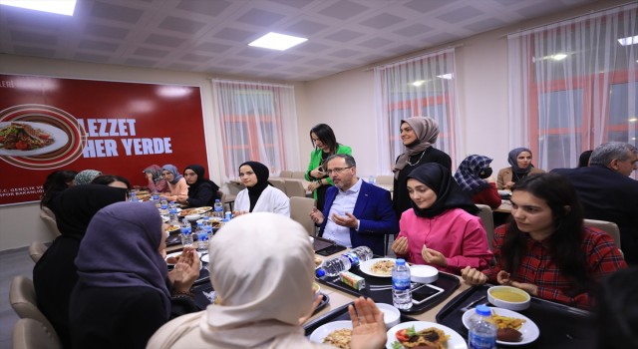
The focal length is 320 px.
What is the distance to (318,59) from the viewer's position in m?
5.86

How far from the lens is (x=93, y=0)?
125 inches

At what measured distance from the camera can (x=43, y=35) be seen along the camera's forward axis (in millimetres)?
4000

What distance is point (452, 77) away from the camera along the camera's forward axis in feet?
17.4

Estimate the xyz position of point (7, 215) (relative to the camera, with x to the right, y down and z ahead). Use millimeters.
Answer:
(-4794, 637, 4891)

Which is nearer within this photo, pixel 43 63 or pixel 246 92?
pixel 43 63

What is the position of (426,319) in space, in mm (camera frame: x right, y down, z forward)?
(401, 542, 1188)

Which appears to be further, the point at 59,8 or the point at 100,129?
the point at 100,129

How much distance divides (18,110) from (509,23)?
745 cm

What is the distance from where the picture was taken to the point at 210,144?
6.76m

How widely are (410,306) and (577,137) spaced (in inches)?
174

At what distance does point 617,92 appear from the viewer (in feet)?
12.9

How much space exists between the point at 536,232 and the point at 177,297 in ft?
5.37

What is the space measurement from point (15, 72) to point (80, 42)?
140 centimetres

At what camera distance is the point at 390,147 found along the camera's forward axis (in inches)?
251

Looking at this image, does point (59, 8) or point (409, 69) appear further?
point (409, 69)

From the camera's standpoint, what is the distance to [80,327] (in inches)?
40.4

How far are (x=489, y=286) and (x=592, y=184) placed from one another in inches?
60.4

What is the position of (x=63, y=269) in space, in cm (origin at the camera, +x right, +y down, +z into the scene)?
(-117, 44, 146)

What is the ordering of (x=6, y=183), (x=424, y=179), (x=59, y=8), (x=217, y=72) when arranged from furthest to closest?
1. (x=217, y=72)
2. (x=6, y=183)
3. (x=59, y=8)
4. (x=424, y=179)

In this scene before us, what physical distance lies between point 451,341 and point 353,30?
14.2 feet

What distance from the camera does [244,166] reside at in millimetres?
3281

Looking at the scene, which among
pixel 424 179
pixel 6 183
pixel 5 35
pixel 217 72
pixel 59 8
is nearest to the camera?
pixel 424 179
